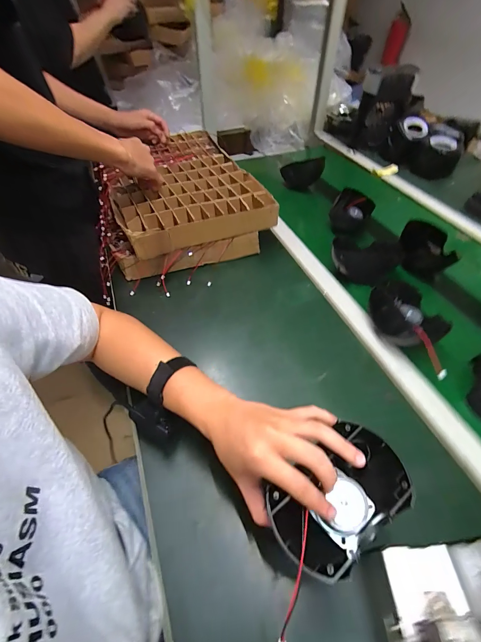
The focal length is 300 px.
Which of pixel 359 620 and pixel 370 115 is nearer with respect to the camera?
pixel 359 620

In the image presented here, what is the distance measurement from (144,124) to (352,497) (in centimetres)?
87.9

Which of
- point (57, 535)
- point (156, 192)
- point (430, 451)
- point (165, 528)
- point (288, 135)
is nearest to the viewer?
point (57, 535)

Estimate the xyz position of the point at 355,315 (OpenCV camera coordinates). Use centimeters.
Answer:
(21.3, -0.9, 55.3)

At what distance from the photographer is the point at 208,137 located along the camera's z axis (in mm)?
844

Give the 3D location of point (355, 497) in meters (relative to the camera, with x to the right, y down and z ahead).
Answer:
(0.108, 0.166, 0.282)

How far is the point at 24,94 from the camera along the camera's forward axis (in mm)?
370

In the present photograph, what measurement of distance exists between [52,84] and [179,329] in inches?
25.96

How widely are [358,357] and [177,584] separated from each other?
39.5 centimetres

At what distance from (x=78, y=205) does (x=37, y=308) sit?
1.168 ft

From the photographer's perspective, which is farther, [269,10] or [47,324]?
[269,10]

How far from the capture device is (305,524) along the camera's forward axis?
0.853 ft

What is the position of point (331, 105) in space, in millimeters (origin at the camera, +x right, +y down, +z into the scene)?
(369, -878, 1223)

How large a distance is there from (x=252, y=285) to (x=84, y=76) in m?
0.833

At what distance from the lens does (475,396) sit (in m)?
0.435

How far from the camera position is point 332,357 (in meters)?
0.501

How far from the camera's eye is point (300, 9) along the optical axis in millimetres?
1480

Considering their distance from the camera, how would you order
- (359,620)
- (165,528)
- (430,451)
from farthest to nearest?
(430,451)
(165,528)
(359,620)

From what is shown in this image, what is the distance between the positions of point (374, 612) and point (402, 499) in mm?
140

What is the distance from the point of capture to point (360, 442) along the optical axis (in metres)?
0.294

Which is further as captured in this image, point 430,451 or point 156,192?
point 156,192

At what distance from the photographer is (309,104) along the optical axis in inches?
46.13

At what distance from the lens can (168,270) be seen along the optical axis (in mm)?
632
